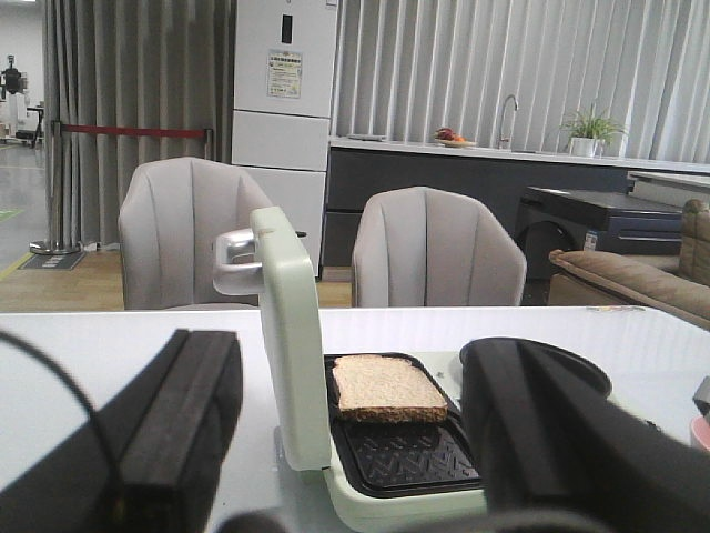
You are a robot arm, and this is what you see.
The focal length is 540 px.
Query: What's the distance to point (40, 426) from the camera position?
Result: About 57.1 cm.
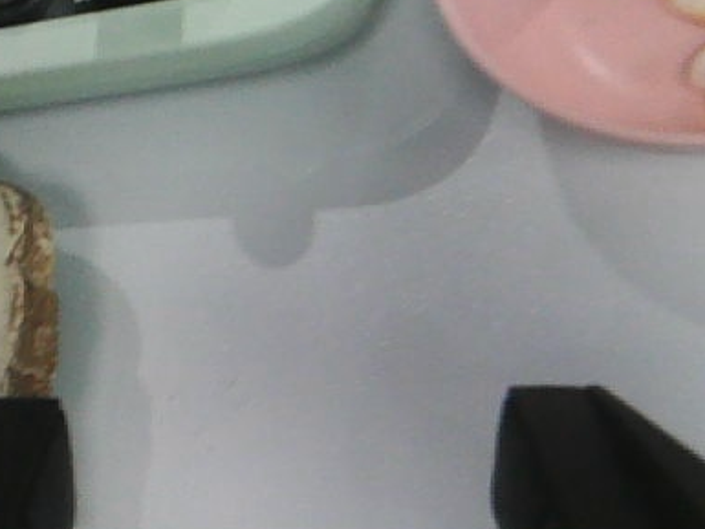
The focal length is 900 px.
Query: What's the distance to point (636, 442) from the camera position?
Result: About 9.5 cm.
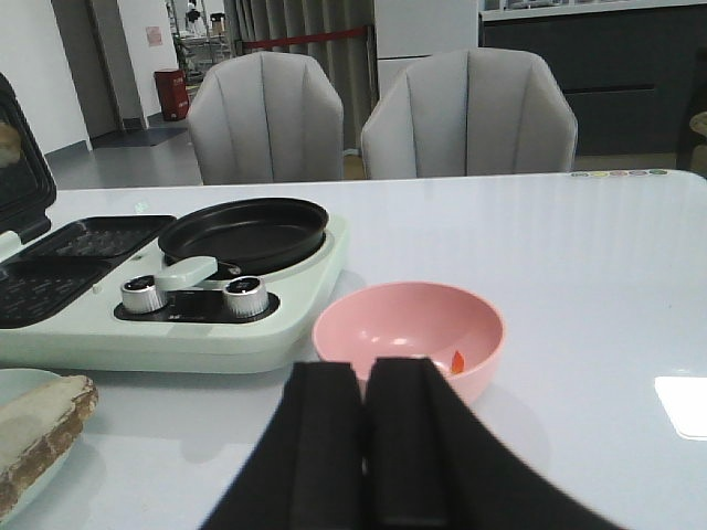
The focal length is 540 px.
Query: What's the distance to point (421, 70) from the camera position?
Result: About 130.4 cm.
